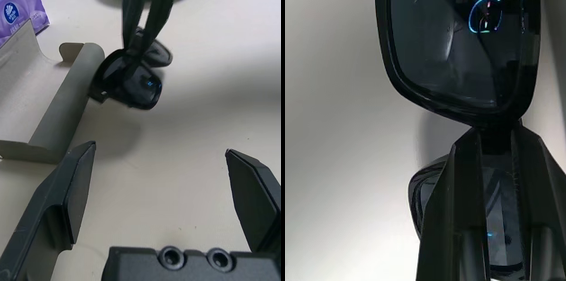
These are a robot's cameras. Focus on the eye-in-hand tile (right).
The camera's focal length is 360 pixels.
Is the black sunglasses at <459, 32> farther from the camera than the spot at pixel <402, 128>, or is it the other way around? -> The spot at pixel <402, 128> is more distant.
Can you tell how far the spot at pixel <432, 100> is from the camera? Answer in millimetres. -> About 126 mm from the camera.
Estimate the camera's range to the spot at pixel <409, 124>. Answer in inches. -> 6.8 in from the camera.
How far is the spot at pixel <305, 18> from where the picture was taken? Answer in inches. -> About 6.2 in.
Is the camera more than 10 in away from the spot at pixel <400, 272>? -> no
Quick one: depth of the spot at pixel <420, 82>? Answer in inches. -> The spot at pixel <420, 82> sits about 4.9 in away.
